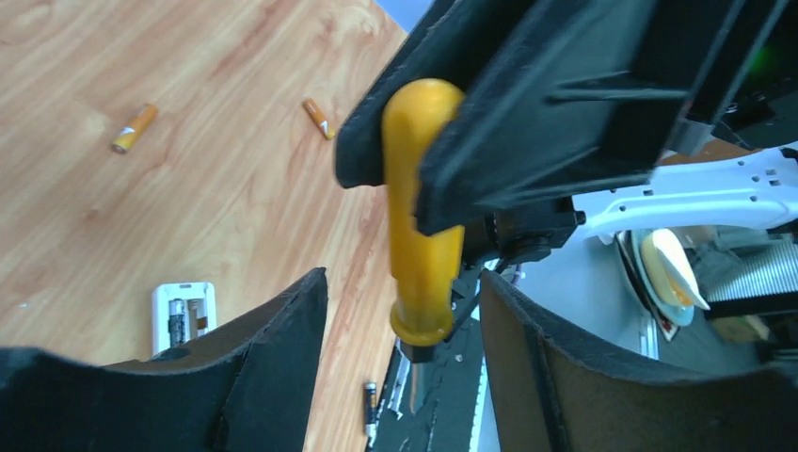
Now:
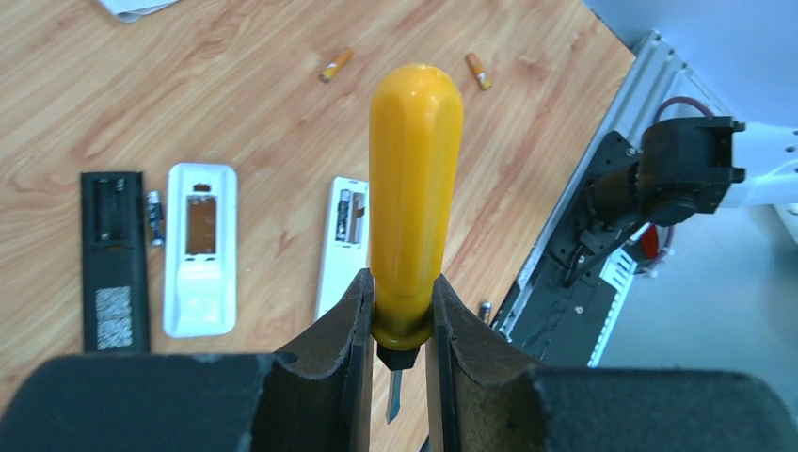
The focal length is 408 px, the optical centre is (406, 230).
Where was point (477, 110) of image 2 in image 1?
[325, 163]
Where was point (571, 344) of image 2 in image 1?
[457, 400]
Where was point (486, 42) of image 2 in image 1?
[322, 85]
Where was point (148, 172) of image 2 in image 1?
out of view
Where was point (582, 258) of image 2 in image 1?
[454, 305]
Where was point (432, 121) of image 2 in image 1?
moved
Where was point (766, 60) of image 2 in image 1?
hidden
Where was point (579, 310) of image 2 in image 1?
[458, 358]
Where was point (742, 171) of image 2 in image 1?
[583, 214]
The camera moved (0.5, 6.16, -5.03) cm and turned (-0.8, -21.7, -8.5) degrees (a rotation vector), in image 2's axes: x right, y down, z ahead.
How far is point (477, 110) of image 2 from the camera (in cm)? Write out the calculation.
Same point in image 1: (325, 163)
Lens distortion: small
Without the rotation = (325, 163) rotated by (0.8, 21.7, 8.5) degrees = (492, 157)
Shift in y = 157 - 110 = 47 px
Pixels from centre = 157 - 230 = -73 px
Depth = (focal length × move down - pixels from centre × move ahead) / shift = (408 × 6.16 - (-73) × (-5.03)) / 47 = (2513.28 - 367.19) / 47 = 2146.09 / 47 = 45.7 cm
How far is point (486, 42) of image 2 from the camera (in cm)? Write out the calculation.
Same point in image 1: (322, 85)
Lens distortion: small
Without the rotation = (322, 85) rotated by (0.8, 21.7, 8.5) degrees = (501, 79)
Shift in y = 79 - 42 = 37 px
Pixels from centre = 79 - 230 = -151 px
Depth = (focal length × move down - pixels from centre × move ahead) / shift = (408 × 6.16 - (-151) × (-5.03)) / 37 = (2513.28 - 759.53) / 37 = 1753.75 / 37 = 47.4 cm
